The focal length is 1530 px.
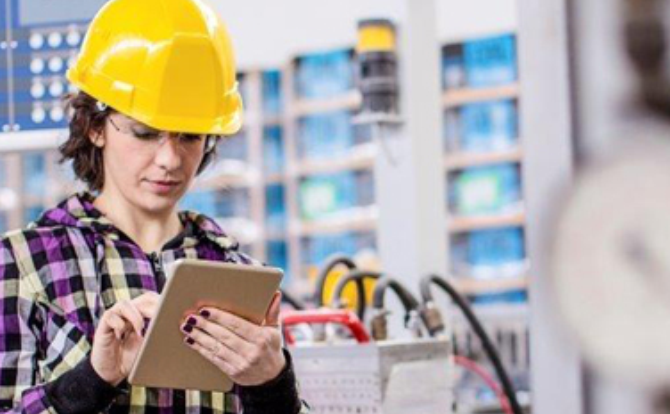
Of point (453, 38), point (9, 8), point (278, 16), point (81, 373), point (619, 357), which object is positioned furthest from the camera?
point (278, 16)

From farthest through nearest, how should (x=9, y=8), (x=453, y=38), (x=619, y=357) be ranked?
(x=453, y=38) → (x=9, y=8) → (x=619, y=357)

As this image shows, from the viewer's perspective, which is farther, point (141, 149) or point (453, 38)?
point (453, 38)

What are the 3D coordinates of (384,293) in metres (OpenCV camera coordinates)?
(0.10, 0.18, 3.16)

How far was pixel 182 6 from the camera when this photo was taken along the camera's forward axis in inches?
79.6

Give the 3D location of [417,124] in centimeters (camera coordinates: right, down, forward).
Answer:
(19, -19, 358)

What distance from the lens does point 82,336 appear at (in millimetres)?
1796

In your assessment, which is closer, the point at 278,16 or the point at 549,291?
the point at 549,291

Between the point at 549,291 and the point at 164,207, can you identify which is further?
the point at 164,207

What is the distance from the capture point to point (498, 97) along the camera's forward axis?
8158mm

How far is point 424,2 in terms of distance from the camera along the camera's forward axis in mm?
3642

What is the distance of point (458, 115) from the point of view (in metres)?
8.37

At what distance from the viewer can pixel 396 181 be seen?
358 cm

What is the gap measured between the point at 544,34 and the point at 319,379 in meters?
2.19

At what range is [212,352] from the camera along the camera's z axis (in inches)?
67.5

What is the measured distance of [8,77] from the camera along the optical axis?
3.17m

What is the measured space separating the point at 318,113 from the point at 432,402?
5.87 meters

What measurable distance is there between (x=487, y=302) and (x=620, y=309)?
771 cm

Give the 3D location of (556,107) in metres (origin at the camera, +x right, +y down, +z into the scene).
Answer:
(0.12, -0.05, 0.79)

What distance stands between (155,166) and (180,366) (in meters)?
0.26

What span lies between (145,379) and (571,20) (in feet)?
3.29

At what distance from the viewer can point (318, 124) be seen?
8.78 m

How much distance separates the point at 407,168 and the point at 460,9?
5.74 meters
